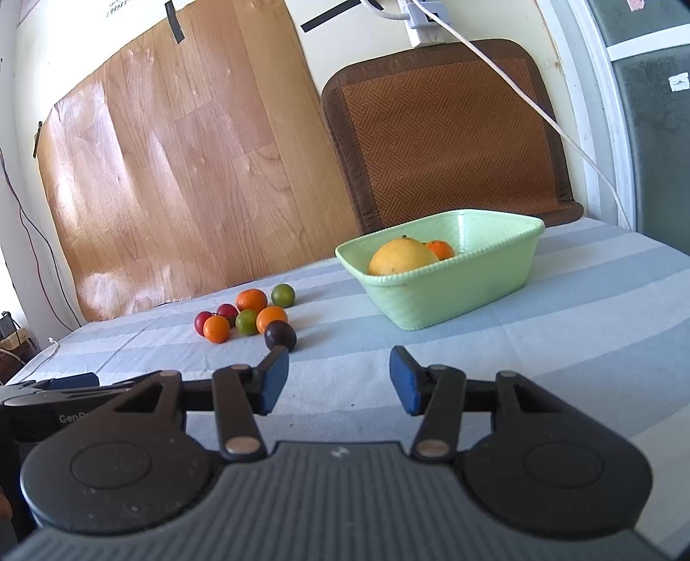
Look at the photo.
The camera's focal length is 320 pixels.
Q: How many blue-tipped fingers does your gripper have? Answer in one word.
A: Two
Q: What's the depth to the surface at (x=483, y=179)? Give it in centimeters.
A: 46.4
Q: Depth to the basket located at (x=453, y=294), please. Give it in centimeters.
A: 22.9
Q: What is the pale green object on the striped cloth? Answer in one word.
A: Basket
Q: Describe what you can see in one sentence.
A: My black gripper with blue fingertips faces a table with a striped cloth, where a group of small round red, orange, green and dark fruits lies to the left of a pale green basket holding a large yellow fruit and an orange one.
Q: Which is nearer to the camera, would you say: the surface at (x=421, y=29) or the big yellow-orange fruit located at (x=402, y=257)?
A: big yellow-orange fruit located at (x=402, y=257)
